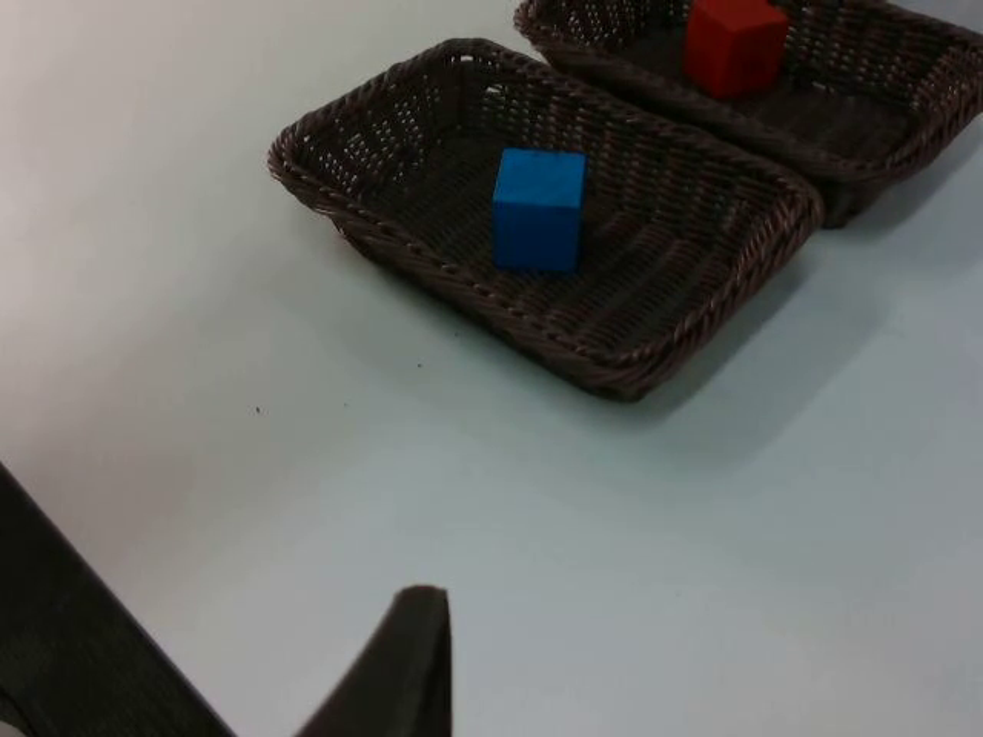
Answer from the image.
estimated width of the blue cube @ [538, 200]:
4.8 centimetres.
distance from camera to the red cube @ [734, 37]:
62.5 centimetres.
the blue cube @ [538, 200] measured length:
6.9 centimetres.
